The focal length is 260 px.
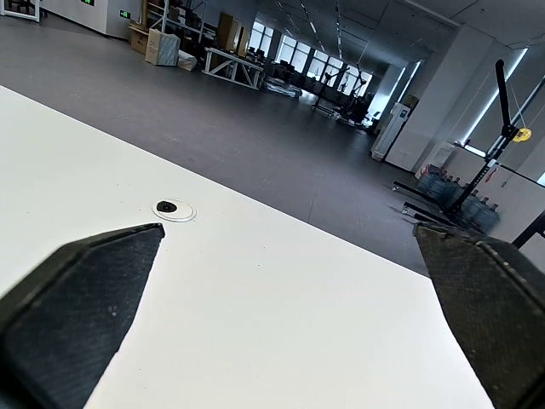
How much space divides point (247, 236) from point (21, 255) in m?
0.244

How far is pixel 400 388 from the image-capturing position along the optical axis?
0.272 m

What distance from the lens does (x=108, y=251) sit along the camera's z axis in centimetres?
7.0

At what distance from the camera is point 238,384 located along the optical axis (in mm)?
219

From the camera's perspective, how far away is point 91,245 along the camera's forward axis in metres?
0.065

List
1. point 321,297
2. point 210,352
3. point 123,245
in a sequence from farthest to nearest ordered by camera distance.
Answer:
point 321,297, point 210,352, point 123,245

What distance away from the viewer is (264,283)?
0.325m

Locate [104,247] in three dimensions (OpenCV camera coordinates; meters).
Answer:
(-0.048, 0.008, 0.069)

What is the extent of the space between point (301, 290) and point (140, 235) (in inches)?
10.91

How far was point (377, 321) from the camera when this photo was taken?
0.343 m

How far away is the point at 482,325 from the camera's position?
6.6 cm

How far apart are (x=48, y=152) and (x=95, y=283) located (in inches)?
18.01

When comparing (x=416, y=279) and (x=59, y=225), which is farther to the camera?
(x=416, y=279)

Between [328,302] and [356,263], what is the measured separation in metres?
0.123

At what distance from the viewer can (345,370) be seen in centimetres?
26.7

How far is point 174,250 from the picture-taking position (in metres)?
0.317

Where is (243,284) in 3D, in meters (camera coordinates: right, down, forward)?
(-0.049, 0.082, 0.311)

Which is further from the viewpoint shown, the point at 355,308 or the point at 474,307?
the point at 355,308

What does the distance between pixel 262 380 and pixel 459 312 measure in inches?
8.09

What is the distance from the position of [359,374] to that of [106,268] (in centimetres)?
28.0

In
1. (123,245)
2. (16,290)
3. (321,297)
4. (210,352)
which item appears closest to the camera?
(16,290)

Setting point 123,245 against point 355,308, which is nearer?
point 123,245

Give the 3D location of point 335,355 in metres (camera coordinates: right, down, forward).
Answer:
(0.056, 0.148, 0.277)
